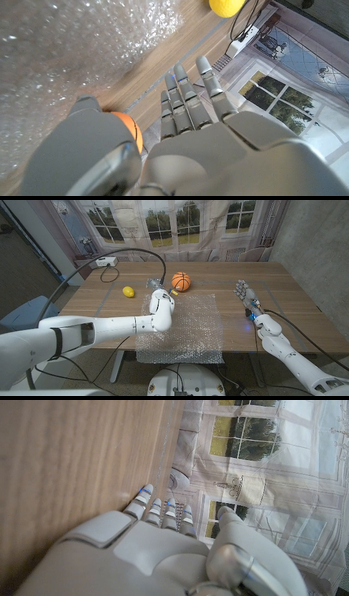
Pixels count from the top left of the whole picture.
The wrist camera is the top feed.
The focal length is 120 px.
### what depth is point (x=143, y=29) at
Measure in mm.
179 millimeters.

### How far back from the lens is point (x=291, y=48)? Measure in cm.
56.3 centimeters.

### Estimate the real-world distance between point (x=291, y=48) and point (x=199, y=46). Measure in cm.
52.4 centimeters.

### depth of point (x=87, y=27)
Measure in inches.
5.0 inches.

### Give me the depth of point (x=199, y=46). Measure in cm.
35.1 centimeters.

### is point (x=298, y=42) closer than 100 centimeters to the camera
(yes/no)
Yes.

